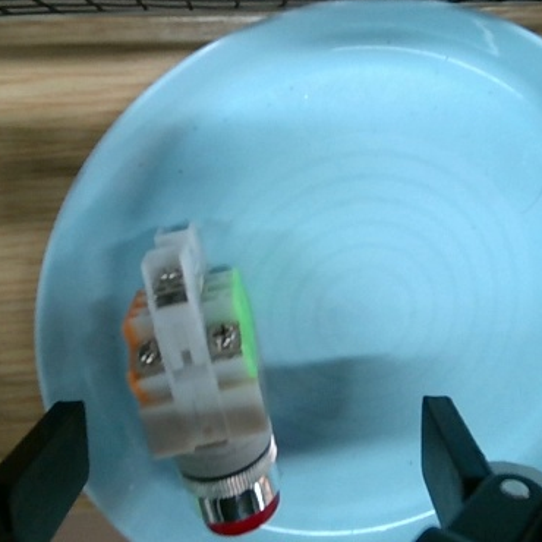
(1) If the robot shifts sideways to the camera's right, does it go toward or away from the plate @ (450, 204)?
Solution: toward
(2) Which side of centre would the plate @ (450, 204) appear on in a copy of this photo wrongly mirrored left-to-right twice, left or right?
Solution: right
